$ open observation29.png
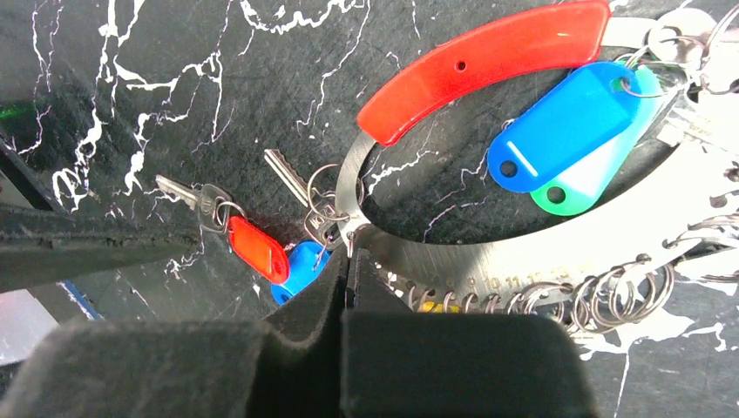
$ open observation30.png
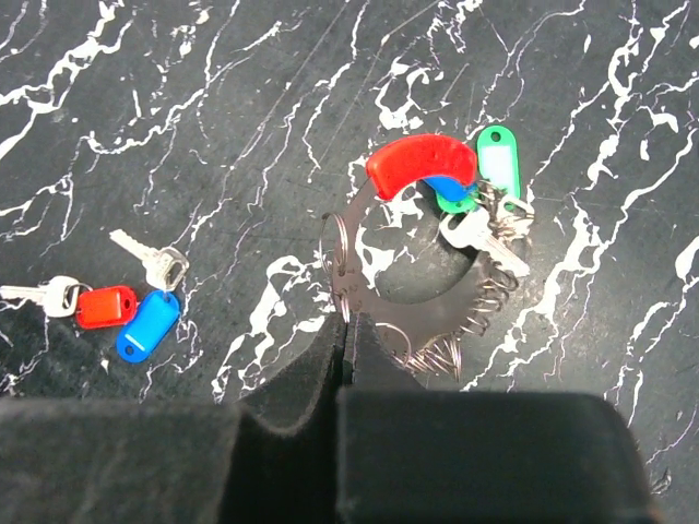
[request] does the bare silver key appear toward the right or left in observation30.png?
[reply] Right.
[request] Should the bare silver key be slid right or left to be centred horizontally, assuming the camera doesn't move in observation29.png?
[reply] Right.
